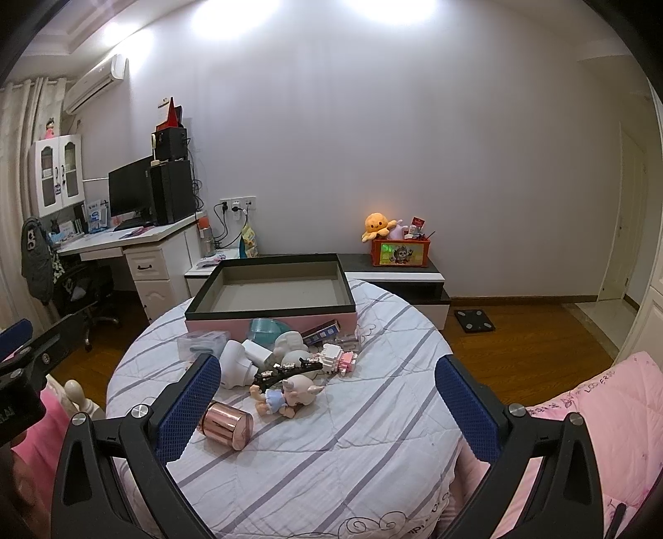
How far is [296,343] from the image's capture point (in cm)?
33.5

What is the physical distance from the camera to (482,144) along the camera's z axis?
1.25 meters

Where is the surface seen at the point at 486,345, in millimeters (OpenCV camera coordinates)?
(998, 383, 1338)

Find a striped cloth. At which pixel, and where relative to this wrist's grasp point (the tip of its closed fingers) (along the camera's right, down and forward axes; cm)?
[372, 447], offset (4.8, 13.7, 10.0)

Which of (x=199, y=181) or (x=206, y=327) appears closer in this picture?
(x=206, y=327)

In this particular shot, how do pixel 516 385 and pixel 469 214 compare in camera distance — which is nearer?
pixel 516 385

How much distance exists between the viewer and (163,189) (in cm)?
116.2

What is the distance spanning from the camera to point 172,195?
1225 mm

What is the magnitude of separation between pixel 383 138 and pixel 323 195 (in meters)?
0.51

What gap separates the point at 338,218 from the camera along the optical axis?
1.55m

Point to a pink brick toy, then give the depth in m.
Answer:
[344, 360], 0.333 m

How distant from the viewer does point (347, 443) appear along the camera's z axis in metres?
0.24

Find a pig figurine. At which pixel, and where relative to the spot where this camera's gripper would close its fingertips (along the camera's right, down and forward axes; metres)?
(290, 396), offset (-0.043, 0.092, 0.143)

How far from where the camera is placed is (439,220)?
1.51m

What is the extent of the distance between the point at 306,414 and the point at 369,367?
0.377 feet

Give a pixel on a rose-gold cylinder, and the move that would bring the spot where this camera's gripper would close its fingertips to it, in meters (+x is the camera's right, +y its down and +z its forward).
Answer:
[226,425], offset (-0.103, 0.107, 0.090)

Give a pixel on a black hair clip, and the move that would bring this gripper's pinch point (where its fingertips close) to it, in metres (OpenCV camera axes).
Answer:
(288, 369), offset (-0.048, 0.068, 0.172)

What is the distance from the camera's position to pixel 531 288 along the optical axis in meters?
1.66

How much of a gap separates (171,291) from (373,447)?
134.5 cm

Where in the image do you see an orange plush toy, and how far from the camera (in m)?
[374, 226], 1.380 m

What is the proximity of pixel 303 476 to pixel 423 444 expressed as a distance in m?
0.13

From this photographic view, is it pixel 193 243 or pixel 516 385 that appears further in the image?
pixel 193 243

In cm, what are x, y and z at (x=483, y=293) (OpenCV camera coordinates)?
(121.4, 7.2, 171.0)
